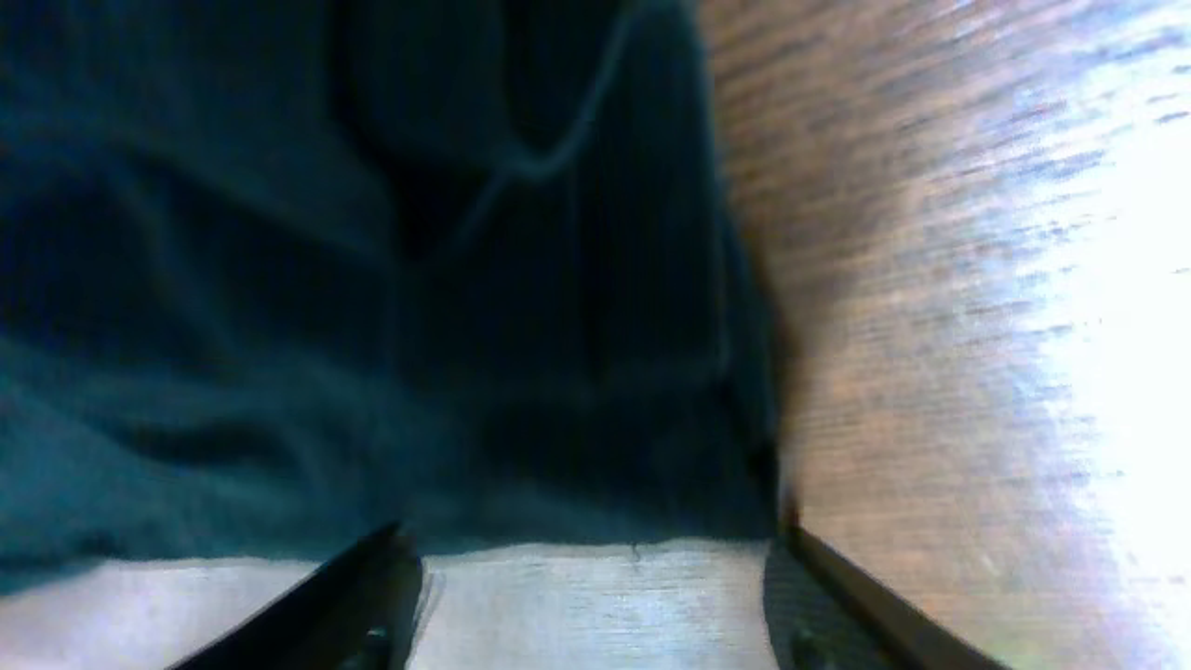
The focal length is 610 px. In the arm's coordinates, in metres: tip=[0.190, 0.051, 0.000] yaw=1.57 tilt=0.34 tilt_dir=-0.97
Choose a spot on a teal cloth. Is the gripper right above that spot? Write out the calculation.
Teal cloth: pixel (382, 306)
Where the gripper would land: (602, 515)
Error right in the picture ≈ -0.035 m
Error up in the picture ≈ 0.035 m
Picture right, in the arm's axes = (cos(yaw), sin(yaw)) = (cos(1.57), sin(1.57)) = (0.001, 1.000)
Picture up, in the arm's axes = (-sin(yaw), cos(yaw)) = (-1.000, 0.001)
Move = error right · picture right + error up · picture up = -0.035 · (0.001, 1.000) + 0.035 · (-1.000, 0.001) = (-0.035, -0.035) m
Target = tip + move = (0.190, 0.051) + (-0.035, -0.035) = (0.155, 0.016) m
Length of the move = √((-0.035)² + (-0.035)²) = 0.049 m
Lined up (within 0.02 m)? 0.049 ≥ 0.02, so no
